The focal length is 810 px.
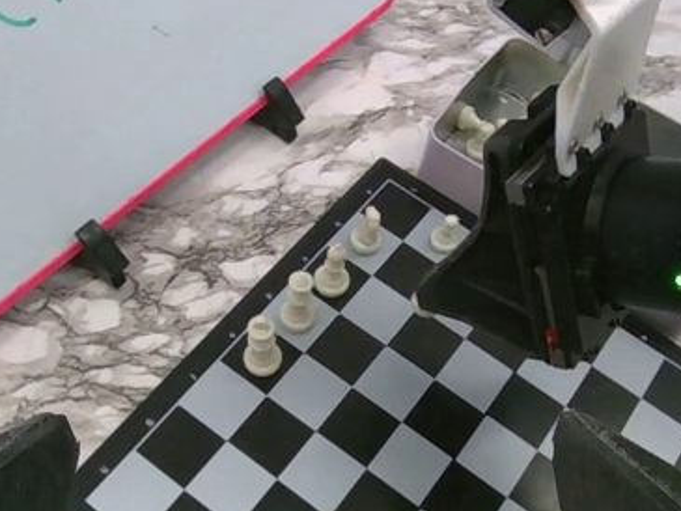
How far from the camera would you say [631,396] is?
1.425 ft

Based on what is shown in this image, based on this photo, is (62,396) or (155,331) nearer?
(62,396)

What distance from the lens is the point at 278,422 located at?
15.91 inches

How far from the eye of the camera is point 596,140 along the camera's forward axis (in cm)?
30.0

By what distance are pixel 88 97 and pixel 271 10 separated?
132 mm

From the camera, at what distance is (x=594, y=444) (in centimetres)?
12.3

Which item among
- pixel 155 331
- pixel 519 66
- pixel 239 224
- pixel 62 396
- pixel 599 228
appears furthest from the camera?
pixel 519 66

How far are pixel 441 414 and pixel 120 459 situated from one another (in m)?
0.163

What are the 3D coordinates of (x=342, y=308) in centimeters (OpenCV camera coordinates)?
(0.1, 3.0, 44.5)

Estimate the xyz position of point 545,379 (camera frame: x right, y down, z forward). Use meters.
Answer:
(0.112, 0.068, 0.434)

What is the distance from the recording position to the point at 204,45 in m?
0.478

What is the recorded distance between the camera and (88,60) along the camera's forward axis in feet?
1.426

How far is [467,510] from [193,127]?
0.263 m

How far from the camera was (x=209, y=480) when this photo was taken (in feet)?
1.260

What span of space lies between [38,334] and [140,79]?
150 mm

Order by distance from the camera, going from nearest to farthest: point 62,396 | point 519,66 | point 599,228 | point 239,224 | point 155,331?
point 599,228, point 62,396, point 155,331, point 239,224, point 519,66

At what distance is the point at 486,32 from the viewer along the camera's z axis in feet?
1.997

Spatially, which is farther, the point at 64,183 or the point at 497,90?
the point at 497,90

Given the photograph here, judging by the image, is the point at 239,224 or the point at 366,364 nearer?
the point at 366,364

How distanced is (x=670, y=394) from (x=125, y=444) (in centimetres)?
29.2

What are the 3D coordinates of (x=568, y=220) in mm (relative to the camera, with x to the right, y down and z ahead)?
(80, -12, 286)

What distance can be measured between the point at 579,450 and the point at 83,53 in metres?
0.376

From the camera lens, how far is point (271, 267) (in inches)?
18.75
